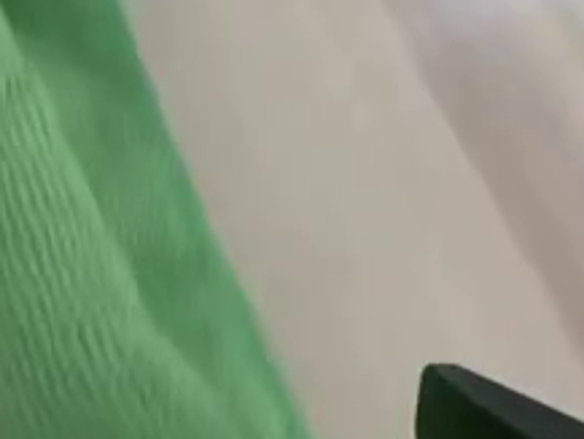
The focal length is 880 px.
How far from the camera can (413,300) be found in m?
0.18

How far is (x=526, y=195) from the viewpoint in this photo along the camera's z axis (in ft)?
0.69

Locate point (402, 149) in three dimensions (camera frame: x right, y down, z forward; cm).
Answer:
(2.3, -1.5, 20.4)

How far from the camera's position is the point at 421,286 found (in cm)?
18.7

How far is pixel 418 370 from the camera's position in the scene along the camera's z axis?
17.7 centimetres

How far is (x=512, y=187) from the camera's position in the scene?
209mm

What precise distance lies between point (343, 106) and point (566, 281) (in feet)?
0.20

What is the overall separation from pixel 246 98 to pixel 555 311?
0.08 metres

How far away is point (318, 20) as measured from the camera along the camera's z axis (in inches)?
8.49

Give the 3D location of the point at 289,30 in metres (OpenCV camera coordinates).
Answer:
(-0.002, -0.044, 0.211)

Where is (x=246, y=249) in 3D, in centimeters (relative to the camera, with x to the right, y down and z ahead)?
(-1.0, 0.6, 17.7)

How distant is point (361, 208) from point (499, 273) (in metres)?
0.03

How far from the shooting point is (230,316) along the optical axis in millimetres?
164

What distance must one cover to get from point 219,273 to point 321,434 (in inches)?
1.39

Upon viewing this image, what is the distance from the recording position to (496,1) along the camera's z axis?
9.43 inches

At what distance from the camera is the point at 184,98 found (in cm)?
19.1

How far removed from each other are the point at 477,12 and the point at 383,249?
8.0 centimetres

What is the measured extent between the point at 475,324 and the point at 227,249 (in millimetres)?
53
